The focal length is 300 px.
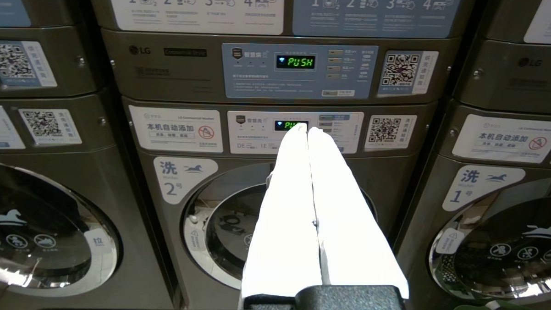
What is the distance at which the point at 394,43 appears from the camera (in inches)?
21.22

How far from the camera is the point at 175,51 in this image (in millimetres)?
540

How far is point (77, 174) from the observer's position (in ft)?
2.366

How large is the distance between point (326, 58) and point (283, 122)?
0.151 metres

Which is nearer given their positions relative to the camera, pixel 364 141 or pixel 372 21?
pixel 372 21

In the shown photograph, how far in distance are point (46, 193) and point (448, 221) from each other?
3.406 ft

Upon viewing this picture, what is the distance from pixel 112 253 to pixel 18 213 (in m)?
0.256

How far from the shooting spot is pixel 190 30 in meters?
0.518

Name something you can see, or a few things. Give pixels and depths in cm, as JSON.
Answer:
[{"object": "washer", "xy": [236, 217], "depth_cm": 82.1}]

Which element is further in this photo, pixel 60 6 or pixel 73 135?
pixel 73 135

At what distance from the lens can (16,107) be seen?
0.614 m

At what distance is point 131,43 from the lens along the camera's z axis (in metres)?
0.534

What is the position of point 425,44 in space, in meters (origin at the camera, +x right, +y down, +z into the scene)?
(0.273, -0.202, 0.545)

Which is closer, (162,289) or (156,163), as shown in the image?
(156,163)

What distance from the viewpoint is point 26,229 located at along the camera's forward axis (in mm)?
831

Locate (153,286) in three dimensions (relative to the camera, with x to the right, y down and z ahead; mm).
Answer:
(-418, 449, 1020)

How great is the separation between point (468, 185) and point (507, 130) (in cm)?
16.0

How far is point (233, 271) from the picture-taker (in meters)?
0.935
